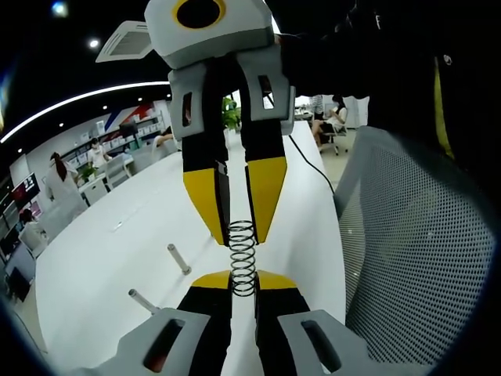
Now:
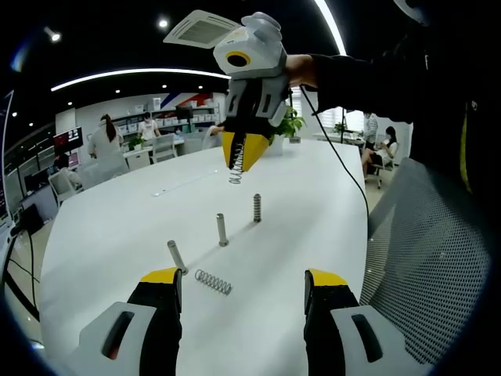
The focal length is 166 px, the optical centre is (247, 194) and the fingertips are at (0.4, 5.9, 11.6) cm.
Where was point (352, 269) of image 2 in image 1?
[332, 262]
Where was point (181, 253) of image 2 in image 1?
[147, 296]
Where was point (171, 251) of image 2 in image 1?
[136, 298]
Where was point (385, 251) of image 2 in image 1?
[360, 233]
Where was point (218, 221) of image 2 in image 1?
[171, 252]
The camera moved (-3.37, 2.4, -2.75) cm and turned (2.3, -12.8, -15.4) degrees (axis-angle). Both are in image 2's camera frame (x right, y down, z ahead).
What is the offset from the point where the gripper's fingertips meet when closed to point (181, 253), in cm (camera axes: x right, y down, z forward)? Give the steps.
Same point in image 1: (147, 296)
Lens distortion: too large to triangulate
Estimated depth ≈ 25.2 cm
Right of the camera ≈ -11.2 cm
Down from the camera ≈ 10.0 cm
From the fingertips = (right, down, depth) - fingertips = (-11.2, 10.0, 25.2) - (0.4, 5.9, 11.6) = (-11.6, 4.1, 13.6) cm
Between the fingers? no
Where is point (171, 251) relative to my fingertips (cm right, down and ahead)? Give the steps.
Same point in image 1: (136, 298)
Lens distortion: too large to triangulate
Estimated depth ≈ 19.0 cm
Right of the camera ≈ -9.8 cm
Down from the camera ≈ 7.3 cm
From the fingertips = (right, down, depth) - fingertips = (-9.8, 7.3, 19.0) - (0.4, 5.9, 11.6) = (-10.2, 1.4, 7.4) cm
Between the fingers? no
